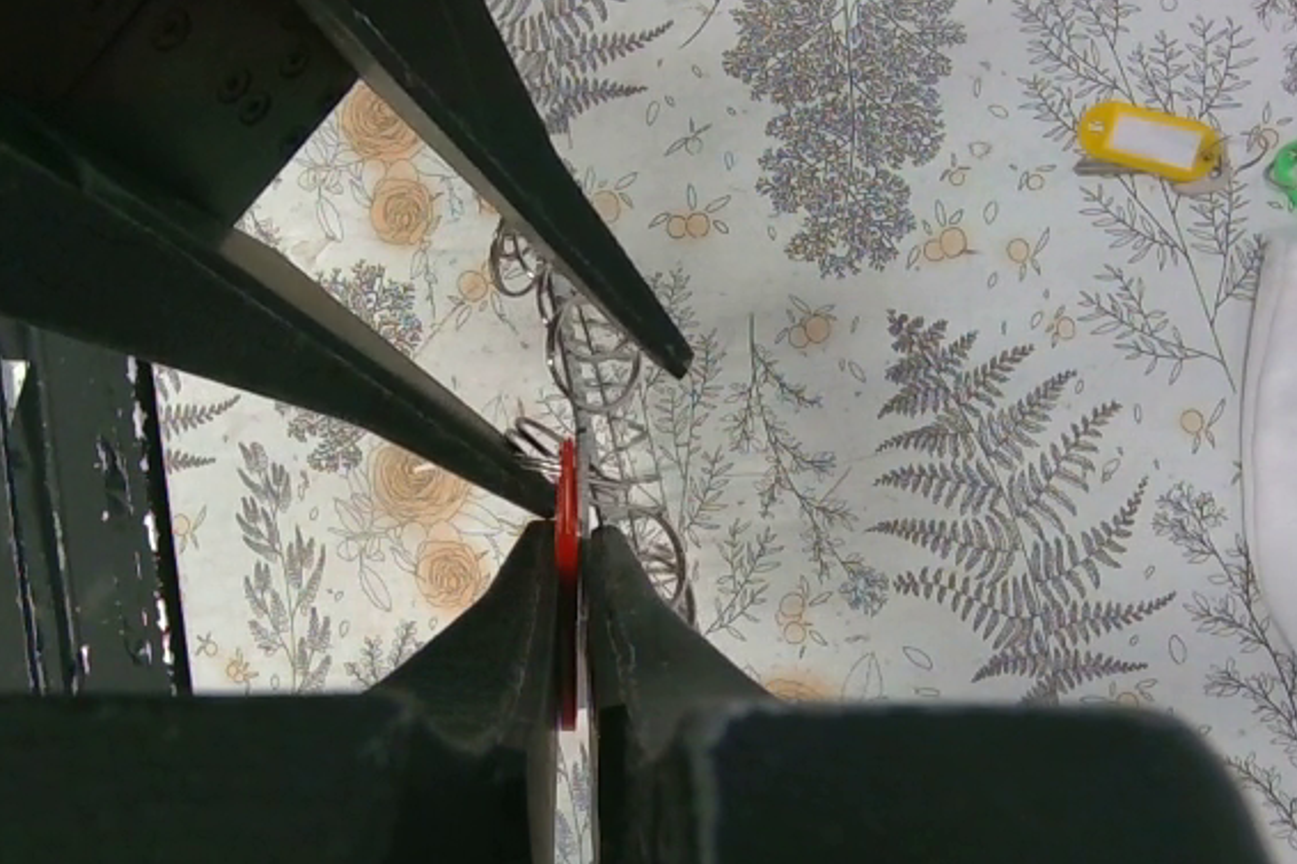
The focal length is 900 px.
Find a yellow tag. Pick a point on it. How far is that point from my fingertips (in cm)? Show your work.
Where the fingertips would meet: pixel (576, 546), depth ≈ 14.9 cm
Yellow tag: pixel (1156, 143), depth ≈ 32.6 cm
Ahead = object depth - fingertip depth = 32.6 - 14.9 = 17.7 cm
Right of the fingertips ≈ 21.2 cm
Down from the fingertips ≈ -12.6 cm
Total distance = √(ahead² + right² + down²) = √(17.7² + 21.2² + (-12.6)²) = 30.4 cm
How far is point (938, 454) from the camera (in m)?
0.335
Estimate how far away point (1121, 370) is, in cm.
32.9
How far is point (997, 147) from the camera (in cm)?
33.6
